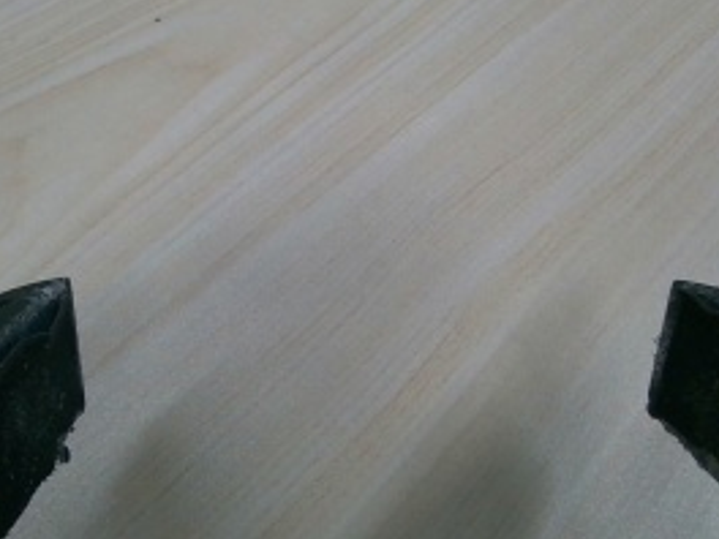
Distance from camera: which is greater, the point at (379, 257) or the point at (23, 488)? Answer in a sentence.

Of the two, the point at (379, 257) and the point at (23, 488), the farther is the point at (379, 257).

Find the real distance, not the image one, between the point at (20, 534) and the point at (644, 409). (Unit: inches) Answer in a sentence.

A string stretched from the point at (20, 534) to the point at (644, 409) would measure 5.0 inches.

Need to know the nearer one: the point at (597, 80) or the point at (644, 409). Answer in a sentence.

Of the point at (597, 80) and the point at (644, 409), nearest the camera position is the point at (644, 409).

How far are the point at (123, 319) and the point at (597, 80) from each other (inches)? Answer in a sentence.

From the point at (123, 319) to the point at (597, 80) it is 5.7 inches.

I want to know how far the point at (20, 534) is from the camera. (Unit: inches) Answer in a sentence.

The camera is separated from the point at (20, 534) by 4.1 inches.

Find the depth of the point at (123, 319). (Unit: inches) Answer in a sentence.

Looking through the camera, the point at (123, 319) is about 4.9 inches away.

Find the distance between the point at (306, 200) and the camera. (Unit: inches) Answer in a sentence.

The camera sees the point at (306, 200) at a depth of 5.7 inches.

Next, the distance between the point at (23, 488) and the point at (306, 200). (Unit: inches) Answer in a sentence.

The estimated distance from the point at (306, 200) to the point at (23, 488) is 3.5 inches.

